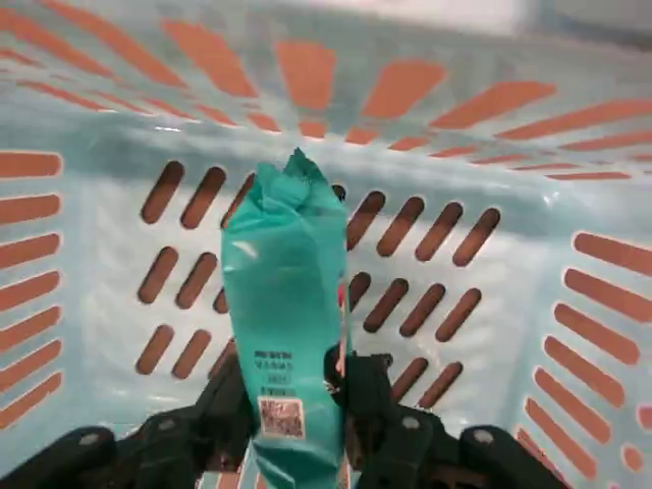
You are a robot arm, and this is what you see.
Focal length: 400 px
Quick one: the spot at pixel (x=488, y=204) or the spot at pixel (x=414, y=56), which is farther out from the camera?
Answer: the spot at pixel (x=488, y=204)
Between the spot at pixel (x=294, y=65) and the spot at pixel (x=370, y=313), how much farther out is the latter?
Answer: 15.4 centimetres
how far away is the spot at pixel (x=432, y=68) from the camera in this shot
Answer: 6.8 centimetres
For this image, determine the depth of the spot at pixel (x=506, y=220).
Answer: 21.9 centimetres
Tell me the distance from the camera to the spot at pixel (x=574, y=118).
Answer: 8.6 centimetres
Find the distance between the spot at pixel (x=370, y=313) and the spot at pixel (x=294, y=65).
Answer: 17.4 centimetres
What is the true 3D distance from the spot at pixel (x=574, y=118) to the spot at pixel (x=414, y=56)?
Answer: 4.6 centimetres
